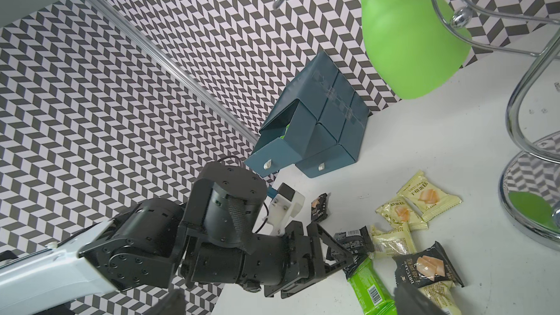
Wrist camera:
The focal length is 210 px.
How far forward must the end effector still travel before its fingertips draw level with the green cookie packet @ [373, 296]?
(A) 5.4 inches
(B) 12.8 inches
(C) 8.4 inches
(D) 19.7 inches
A

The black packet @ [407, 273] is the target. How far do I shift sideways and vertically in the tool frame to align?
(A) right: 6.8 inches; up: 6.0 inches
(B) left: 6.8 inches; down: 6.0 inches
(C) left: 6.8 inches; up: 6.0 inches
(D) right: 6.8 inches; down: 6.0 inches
D

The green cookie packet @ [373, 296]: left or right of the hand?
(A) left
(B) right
B

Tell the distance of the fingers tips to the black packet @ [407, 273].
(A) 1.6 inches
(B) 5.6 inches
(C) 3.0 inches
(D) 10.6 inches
D

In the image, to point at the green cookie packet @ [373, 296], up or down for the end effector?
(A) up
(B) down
B

